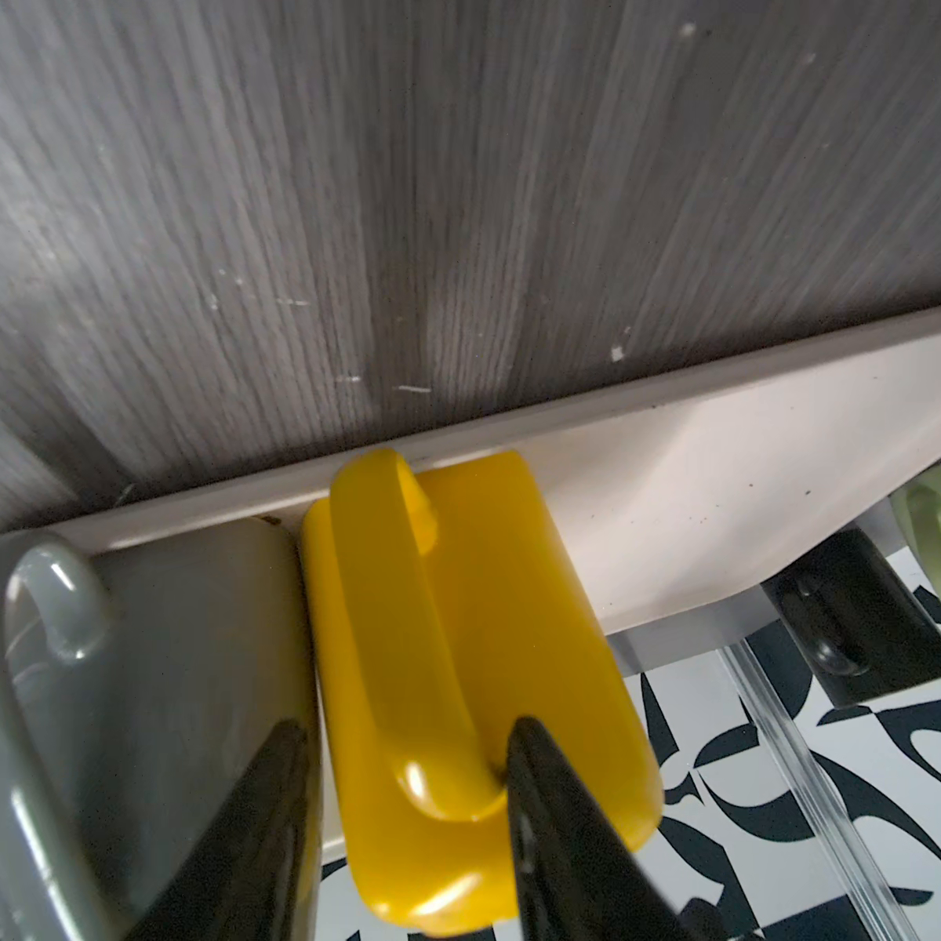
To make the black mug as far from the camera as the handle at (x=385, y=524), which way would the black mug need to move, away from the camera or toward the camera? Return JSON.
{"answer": "toward the camera"}
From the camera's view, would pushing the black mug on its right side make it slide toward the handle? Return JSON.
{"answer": "yes"}
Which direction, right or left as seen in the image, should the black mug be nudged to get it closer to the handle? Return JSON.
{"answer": "left"}
